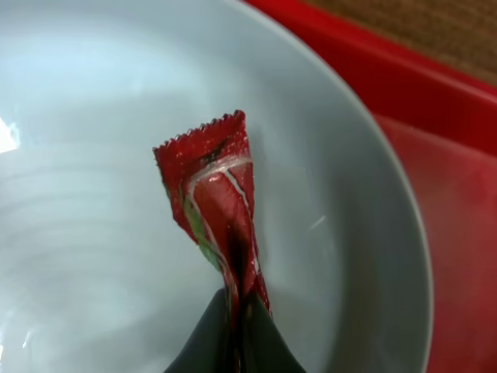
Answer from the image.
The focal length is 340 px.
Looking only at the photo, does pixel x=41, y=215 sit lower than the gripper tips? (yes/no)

No

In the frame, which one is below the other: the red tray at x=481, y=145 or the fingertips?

The fingertips

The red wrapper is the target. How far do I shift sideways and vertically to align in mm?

8 to the left and 42 up

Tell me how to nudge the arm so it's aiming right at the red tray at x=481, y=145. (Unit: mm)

79 to the right and 37 up

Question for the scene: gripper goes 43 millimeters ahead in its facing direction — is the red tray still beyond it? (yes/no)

No

